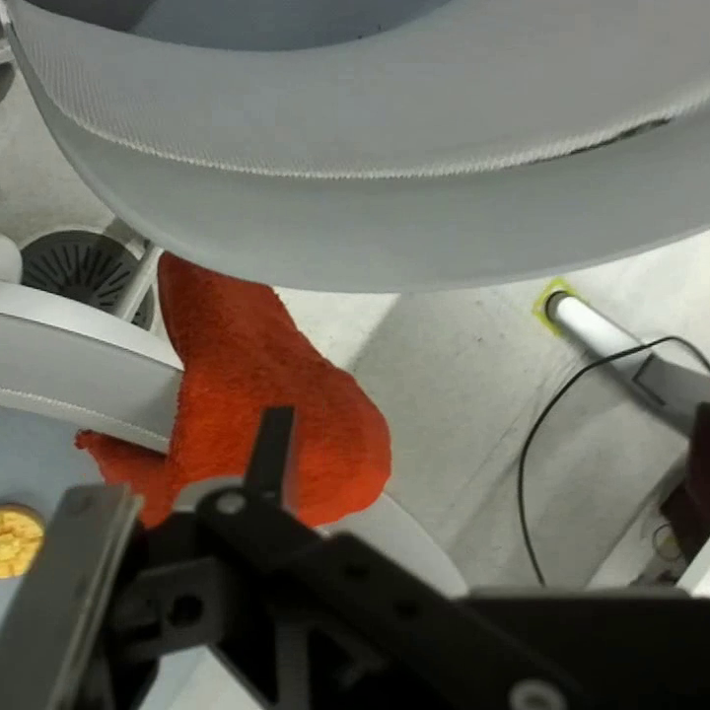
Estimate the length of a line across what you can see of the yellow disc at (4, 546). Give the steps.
Real size ~ 7.4 cm
Edge pixels: (4, 506), (4, 578)
Apparent size = 578 - 506 = 72 px
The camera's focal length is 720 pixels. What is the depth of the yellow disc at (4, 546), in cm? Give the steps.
Distance = focal length * real size / apparent size = 720 * 7.4 / 72 = 74.0 cm
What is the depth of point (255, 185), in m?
0.246
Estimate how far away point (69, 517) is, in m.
0.108
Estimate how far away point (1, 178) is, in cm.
104.2
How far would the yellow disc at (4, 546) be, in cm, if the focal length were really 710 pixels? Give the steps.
Distance = focal length * real size / apparent size = 710 * 7.4 / 72 = 73.0 cm
